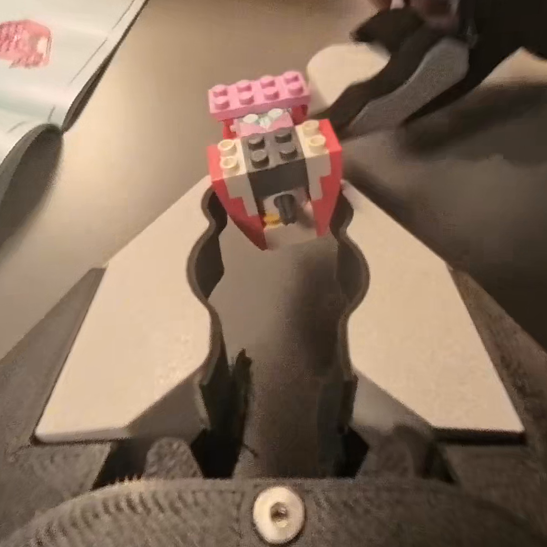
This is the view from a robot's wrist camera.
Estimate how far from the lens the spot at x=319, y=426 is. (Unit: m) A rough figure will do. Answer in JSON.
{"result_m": 0.17}
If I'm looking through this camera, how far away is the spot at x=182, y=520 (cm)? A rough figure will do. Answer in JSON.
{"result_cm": 5}
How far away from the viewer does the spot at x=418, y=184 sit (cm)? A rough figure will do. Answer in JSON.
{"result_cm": 23}
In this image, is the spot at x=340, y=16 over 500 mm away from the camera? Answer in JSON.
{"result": false}
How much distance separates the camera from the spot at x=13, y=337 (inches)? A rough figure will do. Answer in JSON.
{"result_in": 6}
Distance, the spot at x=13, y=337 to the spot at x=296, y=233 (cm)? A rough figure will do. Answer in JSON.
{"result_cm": 11}
